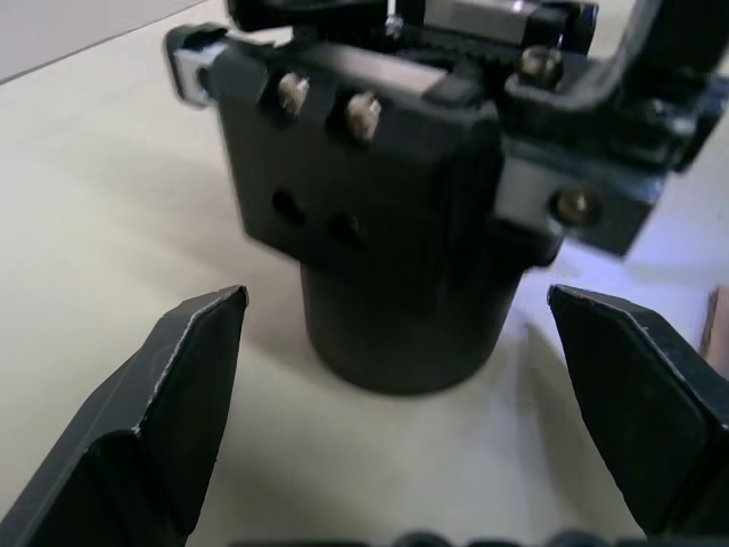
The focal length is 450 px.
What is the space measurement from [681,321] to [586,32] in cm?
7.6

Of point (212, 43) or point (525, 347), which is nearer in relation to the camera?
point (212, 43)

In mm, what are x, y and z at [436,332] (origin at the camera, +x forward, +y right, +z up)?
(78, 13, -11)

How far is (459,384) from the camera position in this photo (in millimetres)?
98

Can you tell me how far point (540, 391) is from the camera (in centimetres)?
9.7

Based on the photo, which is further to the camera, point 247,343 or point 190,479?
point 247,343

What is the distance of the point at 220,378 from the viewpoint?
0.084m

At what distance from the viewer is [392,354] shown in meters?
0.083

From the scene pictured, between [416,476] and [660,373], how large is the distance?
0.046 m

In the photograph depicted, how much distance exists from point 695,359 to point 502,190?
0.038 metres

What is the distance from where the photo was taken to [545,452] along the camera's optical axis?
86 mm

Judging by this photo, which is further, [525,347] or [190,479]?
[525,347]

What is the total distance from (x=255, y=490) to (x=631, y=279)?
0.348ft

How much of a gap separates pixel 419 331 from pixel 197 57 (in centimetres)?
5.8

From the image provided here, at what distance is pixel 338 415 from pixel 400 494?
0.020m

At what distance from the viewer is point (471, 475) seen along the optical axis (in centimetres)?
8.4

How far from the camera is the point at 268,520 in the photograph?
77 millimetres

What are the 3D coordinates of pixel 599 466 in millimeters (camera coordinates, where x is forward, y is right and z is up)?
(84, 45, -37)

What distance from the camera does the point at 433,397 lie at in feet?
0.315

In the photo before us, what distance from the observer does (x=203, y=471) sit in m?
0.074

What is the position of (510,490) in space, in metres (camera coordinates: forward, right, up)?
(0.081, 0.027, -0.040)
